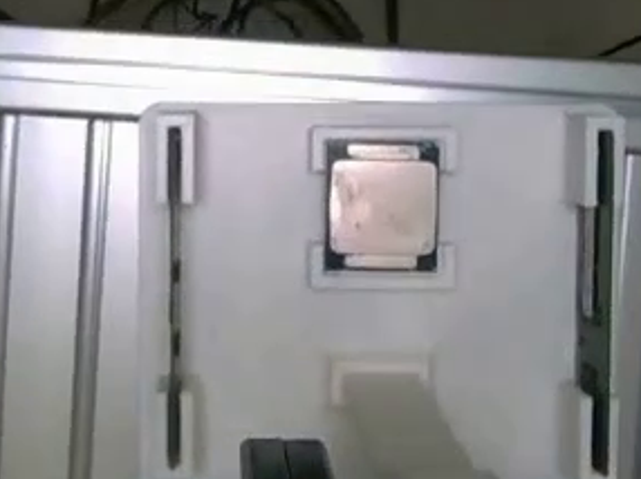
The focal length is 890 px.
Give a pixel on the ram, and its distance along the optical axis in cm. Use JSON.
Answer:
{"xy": [592, 263], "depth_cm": 36.4}

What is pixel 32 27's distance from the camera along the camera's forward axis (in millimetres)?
356

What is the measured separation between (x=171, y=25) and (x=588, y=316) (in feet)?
2.73

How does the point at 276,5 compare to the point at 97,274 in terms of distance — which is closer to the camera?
the point at 97,274

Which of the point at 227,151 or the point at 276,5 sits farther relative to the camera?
the point at 276,5

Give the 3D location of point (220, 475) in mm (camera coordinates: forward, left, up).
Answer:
(379, 42, -98)

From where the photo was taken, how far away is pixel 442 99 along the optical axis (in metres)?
0.38

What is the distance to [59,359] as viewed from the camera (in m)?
0.38

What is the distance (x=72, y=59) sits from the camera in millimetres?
359

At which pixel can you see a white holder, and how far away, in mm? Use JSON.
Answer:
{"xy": [245, 330], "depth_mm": 372}

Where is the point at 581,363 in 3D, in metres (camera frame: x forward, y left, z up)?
(0.380, -0.105, -0.049)

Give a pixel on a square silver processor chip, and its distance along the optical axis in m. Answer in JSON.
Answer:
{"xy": [382, 207], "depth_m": 0.356}

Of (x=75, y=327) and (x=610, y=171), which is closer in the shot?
(x=610, y=171)

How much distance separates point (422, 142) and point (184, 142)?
0.312 feet

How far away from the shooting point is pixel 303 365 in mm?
376

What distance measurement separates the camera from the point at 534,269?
0.38 m

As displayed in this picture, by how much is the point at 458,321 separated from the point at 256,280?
0.09 m

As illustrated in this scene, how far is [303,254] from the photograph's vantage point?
14.56 inches

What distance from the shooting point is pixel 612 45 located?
1240 mm
